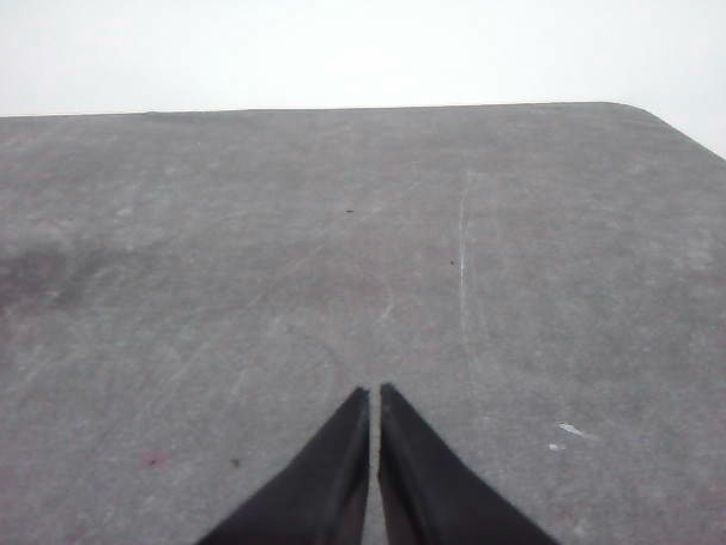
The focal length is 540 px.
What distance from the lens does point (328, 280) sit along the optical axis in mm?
370

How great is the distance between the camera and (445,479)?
0.273 ft

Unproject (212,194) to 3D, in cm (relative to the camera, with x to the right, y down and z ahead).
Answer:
(-13.5, -7.0, 49.0)

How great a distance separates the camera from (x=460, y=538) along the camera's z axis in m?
0.07

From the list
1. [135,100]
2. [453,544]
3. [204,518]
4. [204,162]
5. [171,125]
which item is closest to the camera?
[453,544]

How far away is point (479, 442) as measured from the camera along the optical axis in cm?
25.5

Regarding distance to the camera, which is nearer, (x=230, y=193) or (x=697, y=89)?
(x=230, y=193)

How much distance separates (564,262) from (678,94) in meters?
0.48

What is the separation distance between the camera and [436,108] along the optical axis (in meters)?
0.71

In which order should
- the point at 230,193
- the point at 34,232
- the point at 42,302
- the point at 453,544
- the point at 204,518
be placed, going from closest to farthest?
the point at 453,544 → the point at 204,518 → the point at 42,302 → the point at 34,232 → the point at 230,193

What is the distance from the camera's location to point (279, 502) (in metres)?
0.08

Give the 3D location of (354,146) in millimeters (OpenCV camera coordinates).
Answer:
(-10, -137, 589)

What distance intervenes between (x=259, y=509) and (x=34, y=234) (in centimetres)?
43.6

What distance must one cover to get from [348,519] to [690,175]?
1.791ft

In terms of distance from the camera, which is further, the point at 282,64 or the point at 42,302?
the point at 282,64

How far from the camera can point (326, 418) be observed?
268mm

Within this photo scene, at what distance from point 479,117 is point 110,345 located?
0.52 m

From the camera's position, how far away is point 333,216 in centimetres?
45.3

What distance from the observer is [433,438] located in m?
0.10

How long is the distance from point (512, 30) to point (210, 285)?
1.678ft

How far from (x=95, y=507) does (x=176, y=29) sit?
1.927 ft

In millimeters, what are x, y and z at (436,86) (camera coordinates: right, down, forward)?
(95, -239, 698)

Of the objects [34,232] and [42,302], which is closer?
[42,302]
